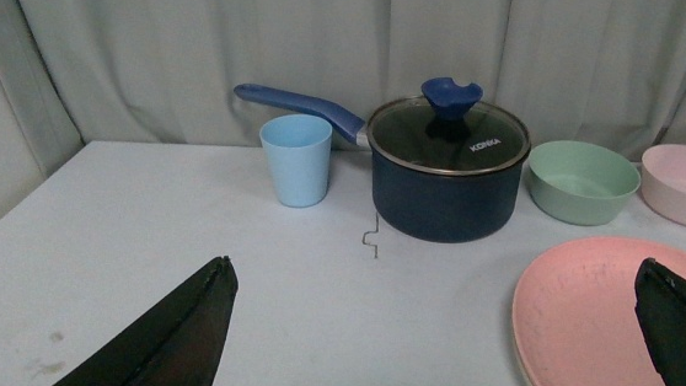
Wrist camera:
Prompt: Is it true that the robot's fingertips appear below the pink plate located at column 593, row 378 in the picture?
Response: No.

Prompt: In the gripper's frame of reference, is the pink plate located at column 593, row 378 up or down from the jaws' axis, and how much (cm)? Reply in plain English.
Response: 25.0 cm down relative to the gripper axis.

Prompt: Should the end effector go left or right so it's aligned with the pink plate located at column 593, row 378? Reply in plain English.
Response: Easy: right.

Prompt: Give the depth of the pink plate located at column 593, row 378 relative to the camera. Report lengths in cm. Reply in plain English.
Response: Its depth is about 35.9 cm.

